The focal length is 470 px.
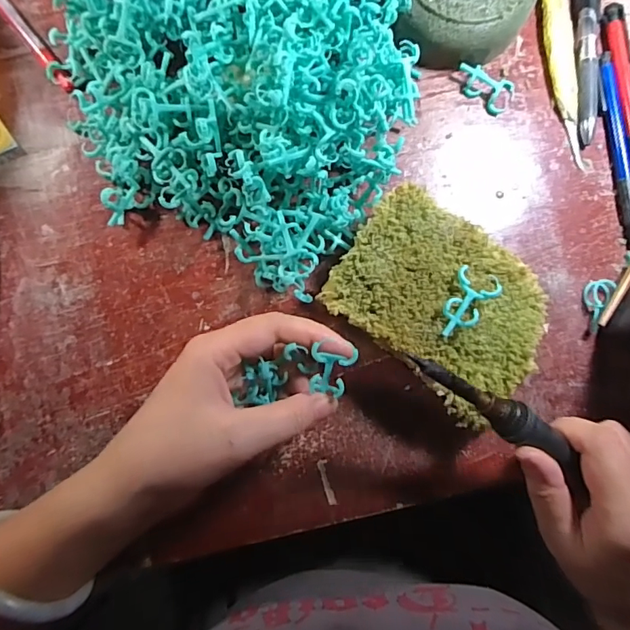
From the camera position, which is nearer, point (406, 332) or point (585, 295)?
point (406, 332)

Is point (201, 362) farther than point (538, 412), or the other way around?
point (538, 412)

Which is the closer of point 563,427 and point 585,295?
point 563,427

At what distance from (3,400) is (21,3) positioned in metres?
0.262

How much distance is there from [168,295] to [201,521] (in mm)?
146

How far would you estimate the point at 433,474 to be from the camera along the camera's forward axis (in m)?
0.305

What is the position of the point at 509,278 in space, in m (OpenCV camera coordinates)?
(0.116, -0.022, 0.279)

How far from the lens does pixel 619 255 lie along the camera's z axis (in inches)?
12.63

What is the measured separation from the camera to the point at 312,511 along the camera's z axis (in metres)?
0.298

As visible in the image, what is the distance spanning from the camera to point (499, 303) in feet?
0.911

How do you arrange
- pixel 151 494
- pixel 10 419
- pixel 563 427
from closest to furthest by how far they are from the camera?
1. pixel 151 494
2. pixel 563 427
3. pixel 10 419

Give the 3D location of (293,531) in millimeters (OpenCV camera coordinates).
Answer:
(-14, 138, 297)

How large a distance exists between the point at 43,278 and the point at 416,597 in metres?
0.295

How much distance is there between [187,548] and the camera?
0.962 feet

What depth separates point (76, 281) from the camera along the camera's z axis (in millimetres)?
300

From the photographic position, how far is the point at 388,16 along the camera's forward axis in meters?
0.279

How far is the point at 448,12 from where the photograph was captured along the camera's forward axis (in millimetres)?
293

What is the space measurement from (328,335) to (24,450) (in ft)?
0.673

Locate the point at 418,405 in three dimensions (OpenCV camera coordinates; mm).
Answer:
(69, 60, 310)

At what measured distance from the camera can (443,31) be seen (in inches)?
11.70

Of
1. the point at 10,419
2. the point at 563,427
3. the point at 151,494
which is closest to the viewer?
the point at 151,494

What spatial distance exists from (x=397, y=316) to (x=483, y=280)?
0.056 metres

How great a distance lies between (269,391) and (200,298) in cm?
8.0
